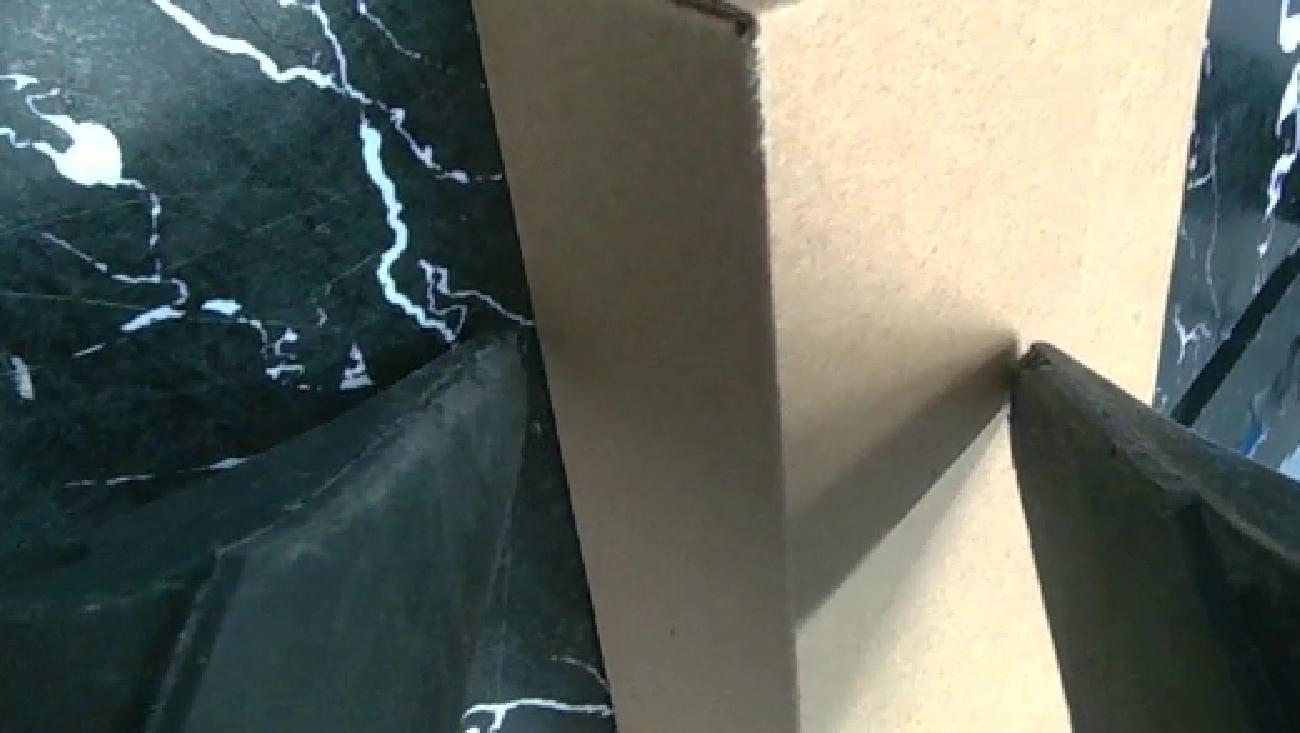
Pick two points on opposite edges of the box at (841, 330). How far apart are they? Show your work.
Real size: about 9.7 cm
Opposite edges: (550, 389), (1168, 265)
Size in pixels = sqrt((1168 - 550)^2 + (389 - 265)^2) = 630 px
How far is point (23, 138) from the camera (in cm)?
10.0
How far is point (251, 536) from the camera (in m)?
0.08
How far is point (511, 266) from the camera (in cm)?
14.7
